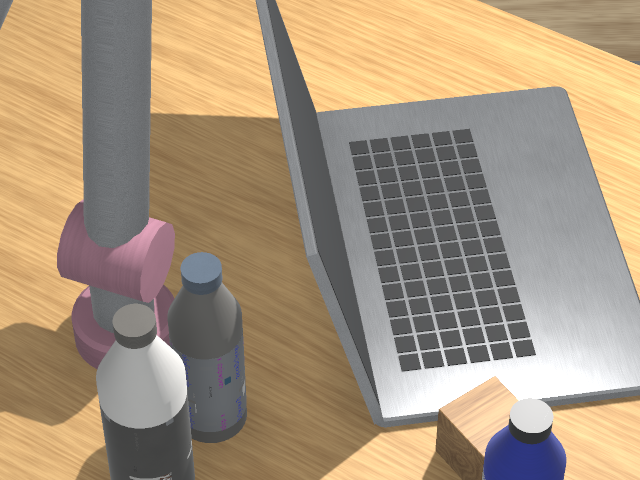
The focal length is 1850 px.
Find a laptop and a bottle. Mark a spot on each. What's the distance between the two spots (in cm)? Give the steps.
Laptop: at (458, 244), depth ≈ 158.9 cm
Bottle: at (144, 402), depth ≈ 130.8 cm
Difference in the image plane ≈ 26.6 cm
Depth difference = 158.9 − 130.8 = 28.1 cm
Straight-line distance = √(difference in the image plane² + depth difference²) = √(26.6² + 28.1²) = 38.7 cm
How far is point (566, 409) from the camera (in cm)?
148.9
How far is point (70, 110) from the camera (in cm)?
171.7
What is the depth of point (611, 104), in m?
1.722
